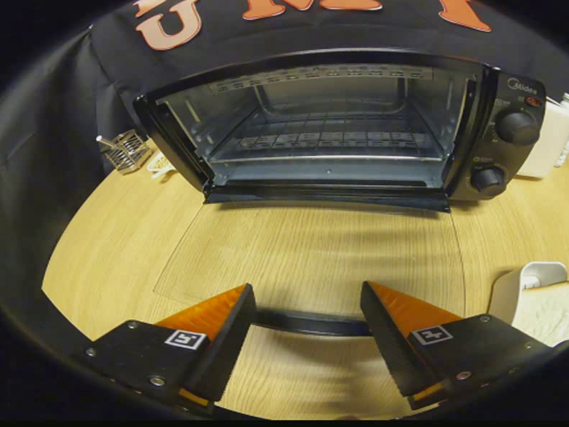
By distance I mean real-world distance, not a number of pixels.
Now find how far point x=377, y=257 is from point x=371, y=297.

Around 8 centimetres

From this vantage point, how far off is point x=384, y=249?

Around 20 centimetres

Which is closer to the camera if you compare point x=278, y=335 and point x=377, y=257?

Point x=278, y=335

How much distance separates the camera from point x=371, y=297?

Around 12 centimetres

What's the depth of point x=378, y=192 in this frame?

Around 22 centimetres

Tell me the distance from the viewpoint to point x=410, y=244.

Around 19 centimetres

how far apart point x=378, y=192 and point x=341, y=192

Around 4 centimetres

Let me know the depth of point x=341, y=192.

Around 23 centimetres

